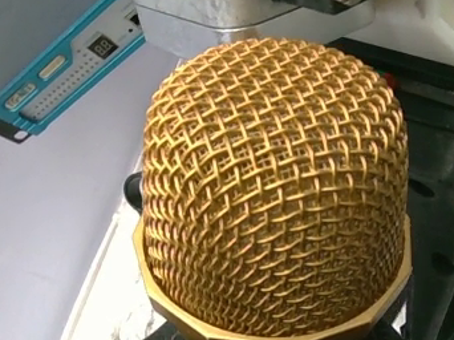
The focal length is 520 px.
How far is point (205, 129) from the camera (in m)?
0.07
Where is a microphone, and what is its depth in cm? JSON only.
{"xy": [271, 237], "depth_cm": 7.8}
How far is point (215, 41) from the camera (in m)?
0.10
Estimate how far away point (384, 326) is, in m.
0.12
